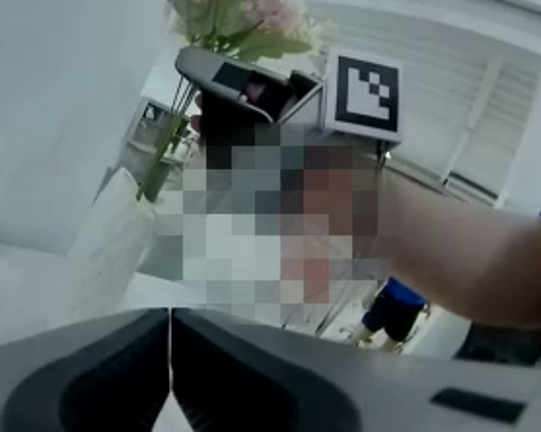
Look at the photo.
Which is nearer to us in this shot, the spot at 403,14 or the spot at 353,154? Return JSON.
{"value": "spot at 353,154"}
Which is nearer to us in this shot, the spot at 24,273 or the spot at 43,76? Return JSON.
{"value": "spot at 43,76"}
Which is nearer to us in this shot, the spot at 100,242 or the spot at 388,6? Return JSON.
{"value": "spot at 100,242"}
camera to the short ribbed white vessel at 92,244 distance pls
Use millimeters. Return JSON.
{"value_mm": 237}
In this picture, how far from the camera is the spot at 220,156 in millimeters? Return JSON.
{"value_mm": 271}
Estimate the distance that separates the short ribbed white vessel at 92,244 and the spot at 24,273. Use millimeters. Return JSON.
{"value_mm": 174}
